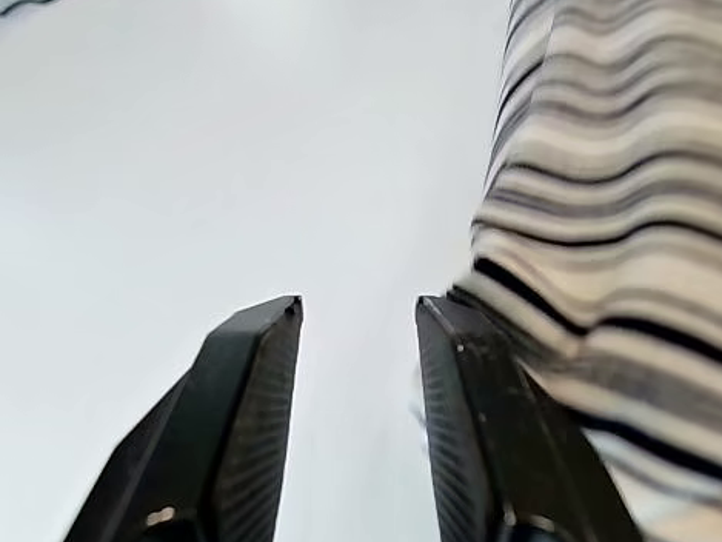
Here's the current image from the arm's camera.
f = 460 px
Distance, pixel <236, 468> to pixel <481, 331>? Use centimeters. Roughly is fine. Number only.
4
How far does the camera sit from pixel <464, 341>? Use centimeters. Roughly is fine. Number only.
7
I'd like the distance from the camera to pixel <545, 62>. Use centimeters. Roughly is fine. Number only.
17
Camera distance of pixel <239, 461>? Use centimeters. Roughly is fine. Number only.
6
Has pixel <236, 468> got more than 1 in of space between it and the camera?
Yes
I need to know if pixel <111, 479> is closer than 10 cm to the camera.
Yes
